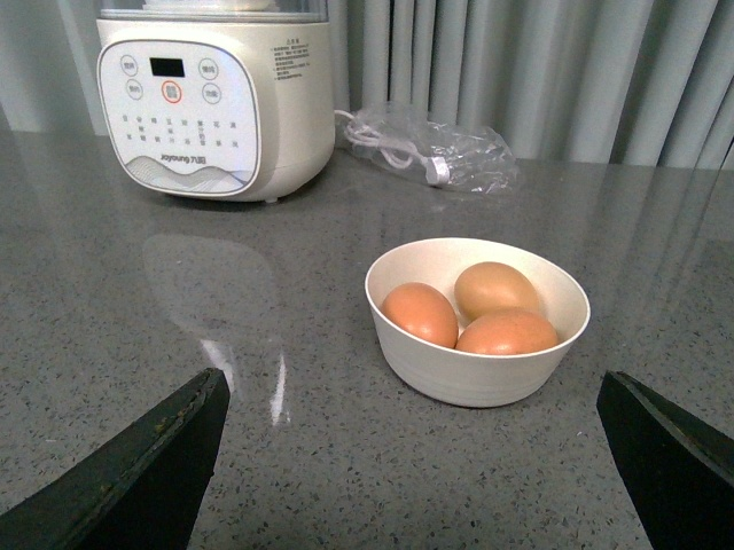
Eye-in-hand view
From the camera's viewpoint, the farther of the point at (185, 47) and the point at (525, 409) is the point at (185, 47).
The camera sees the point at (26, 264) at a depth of 359mm.
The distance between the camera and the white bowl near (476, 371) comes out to 207mm.
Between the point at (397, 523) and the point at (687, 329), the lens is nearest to the point at (397, 523).
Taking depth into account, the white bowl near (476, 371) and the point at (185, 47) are 342mm apart.
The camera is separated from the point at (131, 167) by 433mm.
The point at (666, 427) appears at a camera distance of 79mm.
